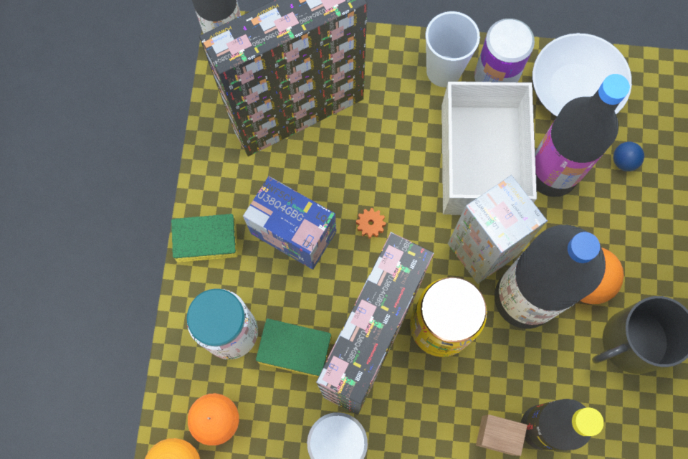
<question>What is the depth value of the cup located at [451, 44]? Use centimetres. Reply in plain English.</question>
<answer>Its depth is about 124.2 cm.</answer>
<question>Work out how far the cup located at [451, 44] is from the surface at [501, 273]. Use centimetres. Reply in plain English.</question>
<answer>About 34.5 cm, straight-line.</answer>
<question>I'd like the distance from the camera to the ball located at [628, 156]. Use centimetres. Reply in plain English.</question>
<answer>Depth: 119.4 cm.</answer>
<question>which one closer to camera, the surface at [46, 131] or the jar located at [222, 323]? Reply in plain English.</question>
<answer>the jar located at [222, 323]</answer>
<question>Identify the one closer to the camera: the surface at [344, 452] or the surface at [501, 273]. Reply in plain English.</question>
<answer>That's the surface at [344, 452].</answer>
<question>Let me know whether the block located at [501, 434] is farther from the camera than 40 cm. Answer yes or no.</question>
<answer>Yes.</answer>
